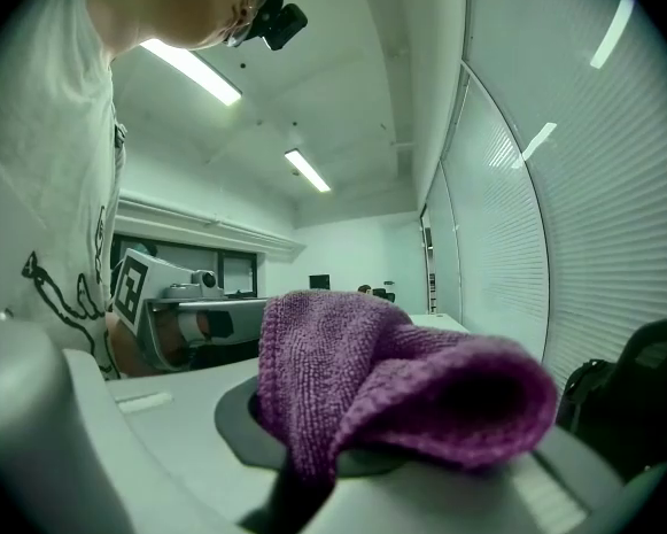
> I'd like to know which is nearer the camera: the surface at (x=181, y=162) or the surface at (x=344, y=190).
The surface at (x=181, y=162).
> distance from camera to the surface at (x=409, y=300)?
346 cm.
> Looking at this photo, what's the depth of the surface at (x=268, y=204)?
360 cm.
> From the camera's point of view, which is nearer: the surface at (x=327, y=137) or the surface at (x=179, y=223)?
The surface at (x=179, y=223).
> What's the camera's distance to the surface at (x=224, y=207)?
263 cm.
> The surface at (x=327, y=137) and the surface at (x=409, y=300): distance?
346 cm.
